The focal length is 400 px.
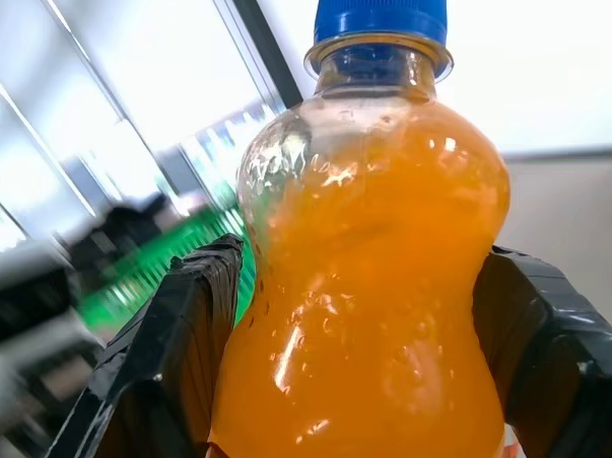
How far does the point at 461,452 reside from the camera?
0.07m

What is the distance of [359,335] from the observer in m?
0.07

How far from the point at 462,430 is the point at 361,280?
0.03 meters

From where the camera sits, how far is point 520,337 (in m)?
0.07

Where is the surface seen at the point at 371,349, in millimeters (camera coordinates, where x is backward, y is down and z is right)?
(-70, 21, 12)

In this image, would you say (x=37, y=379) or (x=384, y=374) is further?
(x=37, y=379)

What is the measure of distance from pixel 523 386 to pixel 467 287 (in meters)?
0.02

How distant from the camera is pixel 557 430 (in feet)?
0.20

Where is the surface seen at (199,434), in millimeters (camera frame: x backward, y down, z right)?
(-64, 33, -17)

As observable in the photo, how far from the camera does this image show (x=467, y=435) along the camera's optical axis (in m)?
0.07

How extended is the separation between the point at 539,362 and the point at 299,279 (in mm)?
42

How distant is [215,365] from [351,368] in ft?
0.08

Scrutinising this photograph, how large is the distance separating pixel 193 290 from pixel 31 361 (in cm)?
17.4

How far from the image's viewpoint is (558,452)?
0.200 ft

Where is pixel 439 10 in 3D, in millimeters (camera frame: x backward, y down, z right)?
(-72, -40, 24)

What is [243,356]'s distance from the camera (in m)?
0.07

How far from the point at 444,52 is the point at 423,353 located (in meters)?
0.06

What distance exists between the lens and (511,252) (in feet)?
0.25

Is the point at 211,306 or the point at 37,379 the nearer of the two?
the point at 211,306

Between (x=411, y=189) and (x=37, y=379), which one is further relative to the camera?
(x=37, y=379)

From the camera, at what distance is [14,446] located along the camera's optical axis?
16.1 cm
